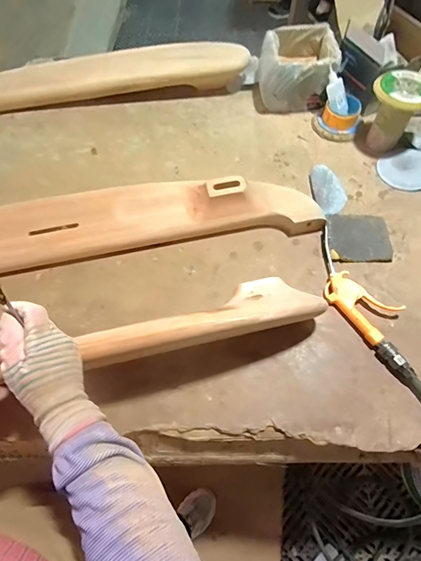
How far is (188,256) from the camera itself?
64.1cm

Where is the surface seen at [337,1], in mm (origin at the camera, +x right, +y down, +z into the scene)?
(266, -584, 706)

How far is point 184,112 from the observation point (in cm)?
82.7

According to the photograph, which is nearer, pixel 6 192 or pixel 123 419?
pixel 123 419

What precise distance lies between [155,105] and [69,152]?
247mm

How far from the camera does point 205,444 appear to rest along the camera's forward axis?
0.549 m

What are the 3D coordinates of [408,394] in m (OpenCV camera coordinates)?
(0.312, 0.180, 0.532)

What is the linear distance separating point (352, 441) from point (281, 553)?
850 millimetres

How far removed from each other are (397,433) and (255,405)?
21.4 cm

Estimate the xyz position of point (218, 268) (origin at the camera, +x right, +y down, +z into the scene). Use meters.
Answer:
(0.014, -0.022, 0.628)

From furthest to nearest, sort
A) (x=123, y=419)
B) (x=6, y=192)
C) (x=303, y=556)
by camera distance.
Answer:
(x=303, y=556)
(x=6, y=192)
(x=123, y=419)

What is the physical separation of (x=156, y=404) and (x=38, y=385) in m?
0.226

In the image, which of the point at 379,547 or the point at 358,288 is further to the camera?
the point at 379,547

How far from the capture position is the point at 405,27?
72.9 centimetres

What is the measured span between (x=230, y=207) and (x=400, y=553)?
1237 mm

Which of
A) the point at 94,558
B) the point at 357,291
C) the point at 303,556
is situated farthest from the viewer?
the point at 303,556

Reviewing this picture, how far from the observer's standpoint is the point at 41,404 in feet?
1.133

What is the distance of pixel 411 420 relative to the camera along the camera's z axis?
1.676 ft

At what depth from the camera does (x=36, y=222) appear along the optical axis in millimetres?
642

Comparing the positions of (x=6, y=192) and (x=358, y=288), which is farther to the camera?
(x=6, y=192)

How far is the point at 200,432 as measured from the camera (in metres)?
0.516

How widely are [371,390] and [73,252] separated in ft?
1.851

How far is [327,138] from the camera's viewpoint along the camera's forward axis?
0.767 meters
